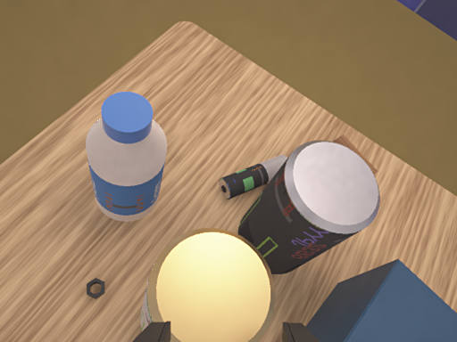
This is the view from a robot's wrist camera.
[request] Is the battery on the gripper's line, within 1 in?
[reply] no
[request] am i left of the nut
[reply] no
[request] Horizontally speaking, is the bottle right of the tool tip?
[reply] no
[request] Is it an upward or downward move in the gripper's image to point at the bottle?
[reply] up
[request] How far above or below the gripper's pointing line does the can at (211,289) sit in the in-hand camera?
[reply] up: 0.3 in
